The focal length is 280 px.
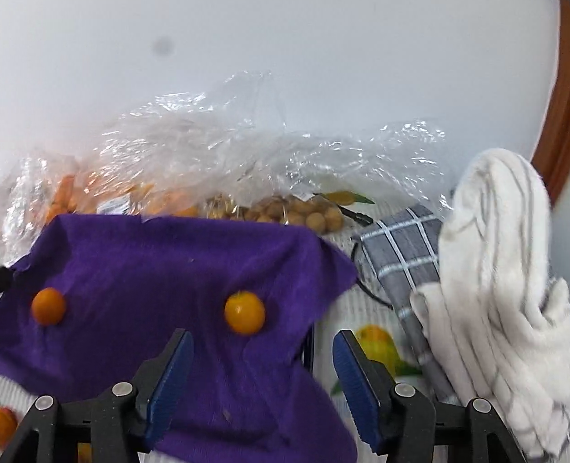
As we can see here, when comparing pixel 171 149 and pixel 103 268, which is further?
pixel 171 149

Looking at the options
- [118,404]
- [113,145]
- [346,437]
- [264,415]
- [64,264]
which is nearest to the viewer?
[118,404]

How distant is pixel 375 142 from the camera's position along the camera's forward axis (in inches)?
9.67

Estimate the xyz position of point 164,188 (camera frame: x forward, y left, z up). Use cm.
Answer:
(29.8, 13.6, 5.2)

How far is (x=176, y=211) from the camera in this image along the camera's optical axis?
0.29 m

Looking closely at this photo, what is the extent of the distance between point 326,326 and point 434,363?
0.328 feet

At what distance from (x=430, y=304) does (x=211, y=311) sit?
18.4cm

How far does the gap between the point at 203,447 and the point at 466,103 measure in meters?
0.47

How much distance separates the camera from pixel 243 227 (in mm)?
272

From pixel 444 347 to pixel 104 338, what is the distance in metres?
0.29

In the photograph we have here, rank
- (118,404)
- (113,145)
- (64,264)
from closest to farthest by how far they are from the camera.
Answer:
(118,404), (64,264), (113,145)

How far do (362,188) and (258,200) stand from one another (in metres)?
0.10

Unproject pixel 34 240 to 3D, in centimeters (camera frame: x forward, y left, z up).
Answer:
(26.3, 33.1, -0.1)

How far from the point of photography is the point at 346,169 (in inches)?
9.70

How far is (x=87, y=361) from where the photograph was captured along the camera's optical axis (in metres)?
0.18

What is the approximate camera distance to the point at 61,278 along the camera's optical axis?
0.801 ft

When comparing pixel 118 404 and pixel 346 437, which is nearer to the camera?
pixel 118 404

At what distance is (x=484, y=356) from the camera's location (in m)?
0.16

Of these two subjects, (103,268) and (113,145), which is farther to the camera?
(113,145)

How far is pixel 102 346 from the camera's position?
0.644 feet

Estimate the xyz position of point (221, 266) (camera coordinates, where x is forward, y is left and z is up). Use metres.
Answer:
(0.267, 0.062, -0.034)

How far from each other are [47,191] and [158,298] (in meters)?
0.24

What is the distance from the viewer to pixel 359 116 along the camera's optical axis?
1.075 feet
